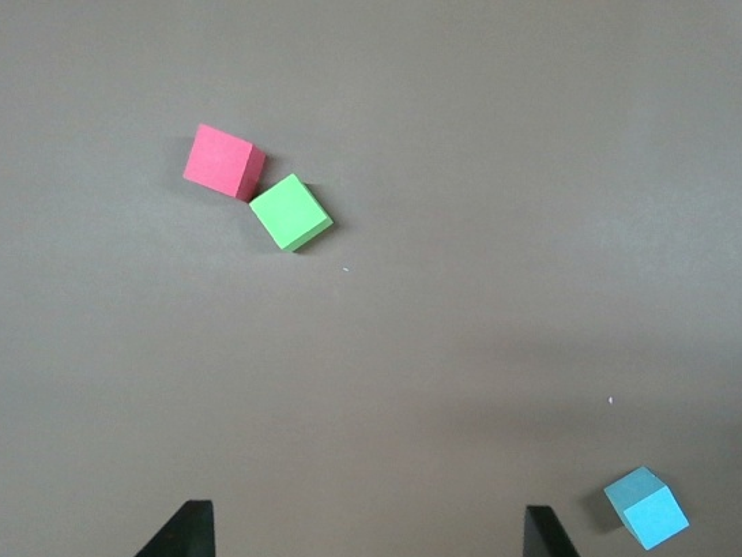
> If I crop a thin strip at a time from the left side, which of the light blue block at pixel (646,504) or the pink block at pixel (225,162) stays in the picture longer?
The light blue block.
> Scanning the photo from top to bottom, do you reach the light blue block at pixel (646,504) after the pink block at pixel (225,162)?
Yes.
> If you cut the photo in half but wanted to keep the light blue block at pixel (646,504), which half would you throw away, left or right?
Left.
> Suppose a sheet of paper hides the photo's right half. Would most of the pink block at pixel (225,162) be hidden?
No.
